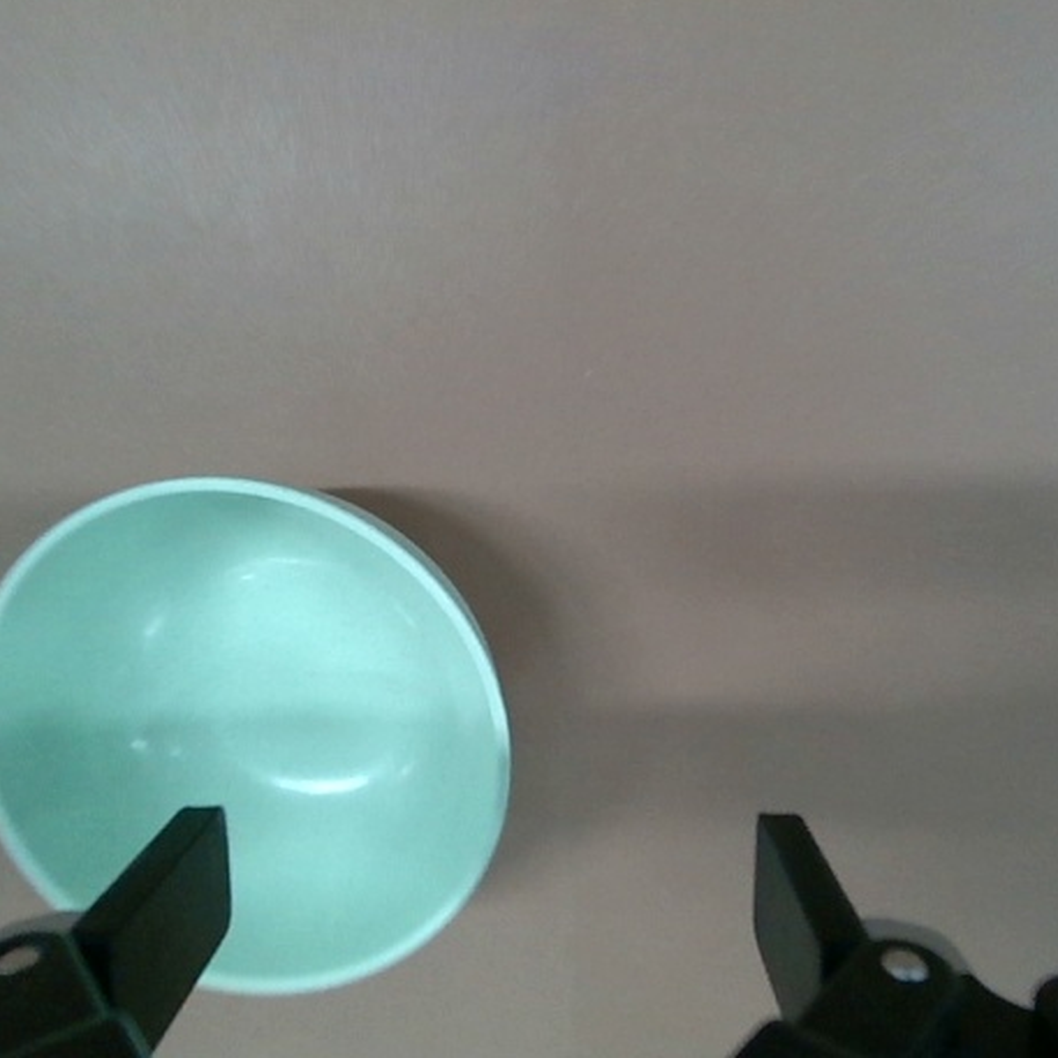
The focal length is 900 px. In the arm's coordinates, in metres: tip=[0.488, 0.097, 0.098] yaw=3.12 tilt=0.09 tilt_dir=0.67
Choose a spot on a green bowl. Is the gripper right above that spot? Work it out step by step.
Green bowl: pixel (232, 642)
Going straight down, the gripper lands at: (543, 649)
Gap right in the picture ≈ -0.092 m
Gap up in the picture ≈ 0.002 m
Picture right, in the arm's axes = (cos(yaw), sin(yaw)) = (cos(3.12), sin(3.12)) = (-1.000, 0.022)
Picture up, in the arm's axes = (-sin(yaw), cos(yaw)) = (-0.022, -1.000)
Move = gap right × picture right + gap up × picture up = -0.092 × (-1.000, 0.022) + 0.002 × (-0.022, -1.000) = (0.092, -0.004) m
Target = tip + move = (0.488, 0.097) + (0.092, -0.004) = (0.580, 0.093) m
Distance to move = √(0.092² + (-0.004)²) = 0.092 m
Lined up (within 0.02 m)? 0.092 ≥ 0.02, so no
